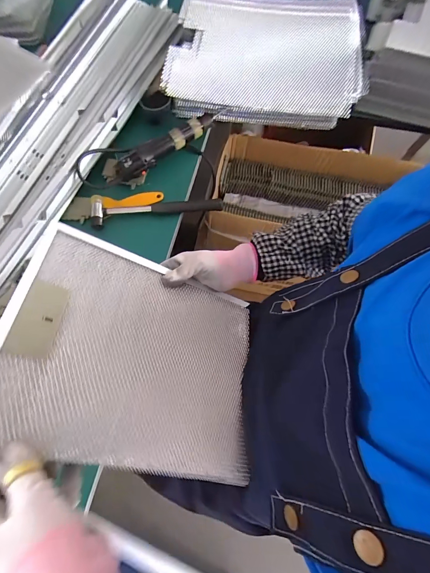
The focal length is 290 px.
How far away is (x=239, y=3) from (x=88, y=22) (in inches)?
11.67

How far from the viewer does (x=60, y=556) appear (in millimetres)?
165

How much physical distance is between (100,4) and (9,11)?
0.19 metres

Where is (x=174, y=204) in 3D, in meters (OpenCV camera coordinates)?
(-0.080, -0.152, 0.530)

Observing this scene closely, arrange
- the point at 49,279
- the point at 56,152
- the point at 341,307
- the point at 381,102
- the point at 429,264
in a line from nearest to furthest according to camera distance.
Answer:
the point at 429,264 < the point at 341,307 < the point at 49,279 < the point at 56,152 < the point at 381,102

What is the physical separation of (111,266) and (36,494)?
260mm

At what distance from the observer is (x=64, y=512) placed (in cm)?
18.4

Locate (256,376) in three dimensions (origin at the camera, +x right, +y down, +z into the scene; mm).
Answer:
(47, 109, 350)

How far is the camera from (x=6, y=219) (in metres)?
0.46

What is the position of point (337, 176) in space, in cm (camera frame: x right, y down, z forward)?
(30.3, -27.8, 77.0)

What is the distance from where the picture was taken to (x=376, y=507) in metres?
0.18

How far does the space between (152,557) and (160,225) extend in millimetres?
478

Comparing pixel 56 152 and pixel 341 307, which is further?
pixel 56 152

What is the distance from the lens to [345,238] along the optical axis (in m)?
0.44

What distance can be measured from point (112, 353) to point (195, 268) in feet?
0.57

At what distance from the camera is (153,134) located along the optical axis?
598 millimetres

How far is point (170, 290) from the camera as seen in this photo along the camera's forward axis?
42.5cm

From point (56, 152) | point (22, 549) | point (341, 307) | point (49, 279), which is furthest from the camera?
point (56, 152)

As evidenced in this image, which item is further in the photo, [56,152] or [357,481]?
[56,152]

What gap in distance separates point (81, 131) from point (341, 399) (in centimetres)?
59.1

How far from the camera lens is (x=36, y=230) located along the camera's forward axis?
46.4 centimetres

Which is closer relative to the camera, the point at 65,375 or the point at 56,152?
the point at 65,375

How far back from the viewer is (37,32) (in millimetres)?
615
